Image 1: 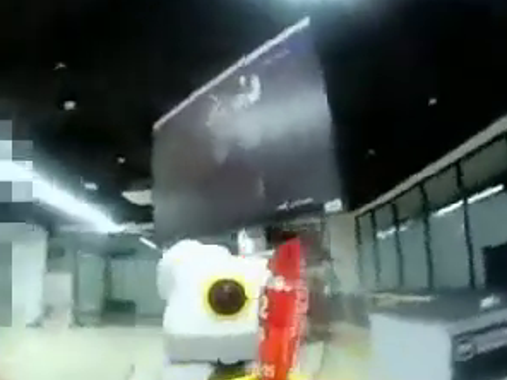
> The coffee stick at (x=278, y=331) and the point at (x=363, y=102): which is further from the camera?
the point at (x=363, y=102)
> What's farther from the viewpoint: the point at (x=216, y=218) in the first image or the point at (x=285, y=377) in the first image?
the point at (x=216, y=218) in the first image
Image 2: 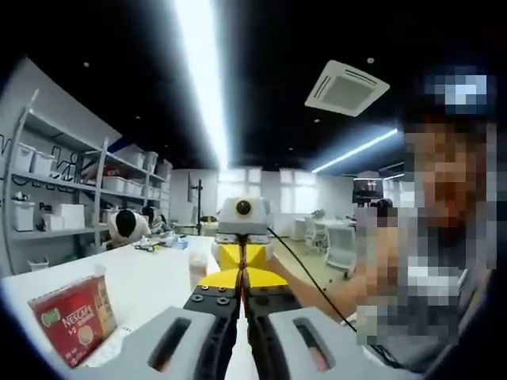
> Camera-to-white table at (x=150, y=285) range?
53 cm
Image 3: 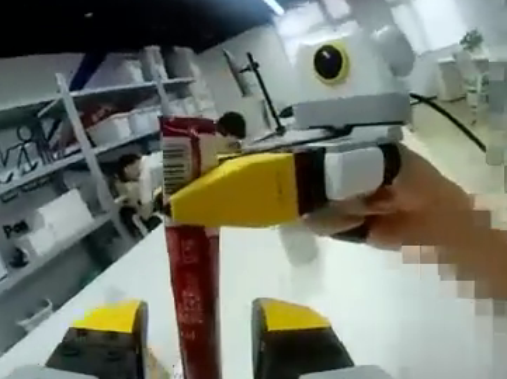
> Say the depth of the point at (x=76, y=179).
256 cm
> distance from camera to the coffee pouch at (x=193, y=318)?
11 cm
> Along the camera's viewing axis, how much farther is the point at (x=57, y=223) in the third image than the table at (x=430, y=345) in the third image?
152 cm
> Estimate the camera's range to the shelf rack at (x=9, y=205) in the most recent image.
184 cm
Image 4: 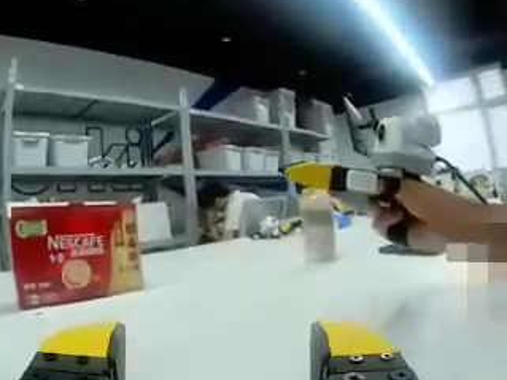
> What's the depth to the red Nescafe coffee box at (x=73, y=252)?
50 cm
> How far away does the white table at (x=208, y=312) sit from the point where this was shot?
44 cm
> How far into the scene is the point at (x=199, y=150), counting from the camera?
346 cm
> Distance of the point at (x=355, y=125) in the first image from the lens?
331 cm
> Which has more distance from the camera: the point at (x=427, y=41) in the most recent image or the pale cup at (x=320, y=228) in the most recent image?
the point at (x=427, y=41) in the most recent image
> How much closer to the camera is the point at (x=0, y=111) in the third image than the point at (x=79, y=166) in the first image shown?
234 cm
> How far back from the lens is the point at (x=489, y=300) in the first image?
204 cm
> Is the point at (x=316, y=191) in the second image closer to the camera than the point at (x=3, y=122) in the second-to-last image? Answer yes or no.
no
